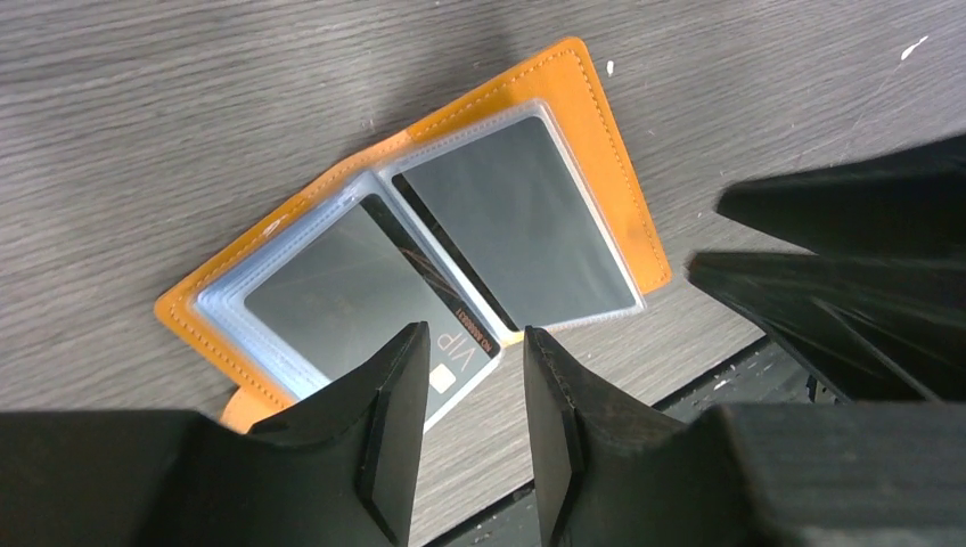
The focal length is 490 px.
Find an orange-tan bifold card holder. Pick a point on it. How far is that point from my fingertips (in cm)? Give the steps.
Where the fingertips would meet: at (472, 335), depth ≈ 14.9 cm
Orange-tan bifold card holder: at (471, 230), depth ≈ 17.0 cm
Ahead = object depth − fingertip depth = 17.0 − 14.9 = 2.1 cm
Right of the fingertips ≈ -0.1 cm
Down from the fingertips ≈ -3.4 cm
Distance = √(ahead² + right² + down²) = √(2.1² + (-0.1)² + (-3.4)²) = 4.0 cm
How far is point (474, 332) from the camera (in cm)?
19.2
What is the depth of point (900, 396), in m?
0.144
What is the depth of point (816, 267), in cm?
13.3
